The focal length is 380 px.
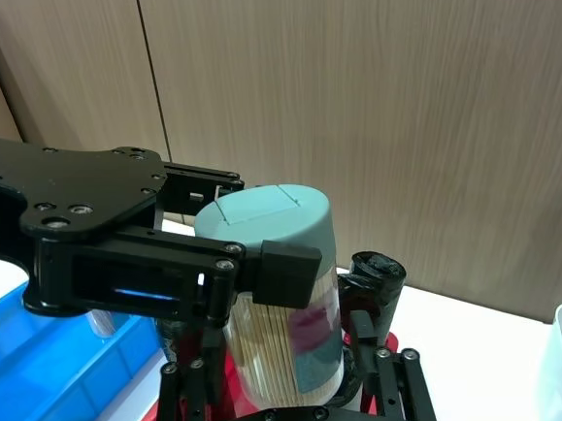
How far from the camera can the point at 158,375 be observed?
0.426 metres

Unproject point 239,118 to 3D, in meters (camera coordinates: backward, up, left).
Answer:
(-0.534, 0.128, 0.058)

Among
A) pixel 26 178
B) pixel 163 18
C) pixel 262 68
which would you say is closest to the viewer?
pixel 26 178

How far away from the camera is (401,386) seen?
0.128m

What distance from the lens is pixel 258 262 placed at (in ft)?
0.347

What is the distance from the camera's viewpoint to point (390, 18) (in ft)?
1.274

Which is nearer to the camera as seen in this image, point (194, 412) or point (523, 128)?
point (194, 412)

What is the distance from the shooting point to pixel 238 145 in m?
0.557

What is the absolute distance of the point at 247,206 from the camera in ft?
0.431

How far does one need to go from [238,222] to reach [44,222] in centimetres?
5.3

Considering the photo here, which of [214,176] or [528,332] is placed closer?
[214,176]

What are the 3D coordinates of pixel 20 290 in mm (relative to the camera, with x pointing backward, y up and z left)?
(-449, -95, 309)

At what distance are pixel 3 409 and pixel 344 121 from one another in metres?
0.487

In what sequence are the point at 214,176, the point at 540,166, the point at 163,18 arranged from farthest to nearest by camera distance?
the point at 163,18
the point at 540,166
the point at 214,176

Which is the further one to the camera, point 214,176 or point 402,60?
point 402,60

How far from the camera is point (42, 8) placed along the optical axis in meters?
0.607

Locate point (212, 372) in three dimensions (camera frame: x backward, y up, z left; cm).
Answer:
(-13.6, -5.8, 2.5)

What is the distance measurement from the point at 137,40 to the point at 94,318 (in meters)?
0.392

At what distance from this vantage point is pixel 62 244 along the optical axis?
0.295 ft

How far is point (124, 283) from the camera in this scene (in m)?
0.097

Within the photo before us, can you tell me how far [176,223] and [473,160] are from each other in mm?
498

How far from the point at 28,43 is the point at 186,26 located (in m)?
0.356

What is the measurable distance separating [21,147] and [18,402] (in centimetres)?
39.3
